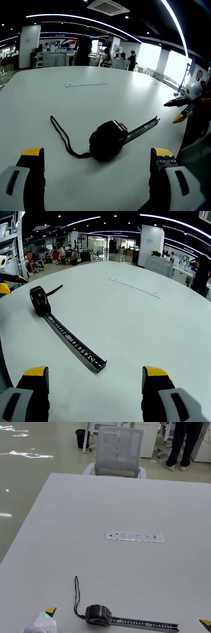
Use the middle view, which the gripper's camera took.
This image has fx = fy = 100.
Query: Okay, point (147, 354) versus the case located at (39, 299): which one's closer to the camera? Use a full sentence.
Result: Of point (147, 354) and the case located at (39, 299), nearest the camera position is point (147, 354).
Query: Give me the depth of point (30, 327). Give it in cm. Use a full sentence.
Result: Point (30, 327) sits 24.6cm from the camera.
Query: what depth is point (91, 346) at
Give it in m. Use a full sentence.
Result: Relative to the camera, point (91, 346) sits at a depth of 0.222m.
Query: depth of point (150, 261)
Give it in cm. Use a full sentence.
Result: The range from the camera to point (150, 261) is 137.5cm.
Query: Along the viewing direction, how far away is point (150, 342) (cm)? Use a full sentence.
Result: The z-distance from the camera to point (150, 342) is 23.8cm.
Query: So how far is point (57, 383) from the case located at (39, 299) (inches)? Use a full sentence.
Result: A straight line from point (57, 383) to the case located at (39, 299) would be 9.3in long.
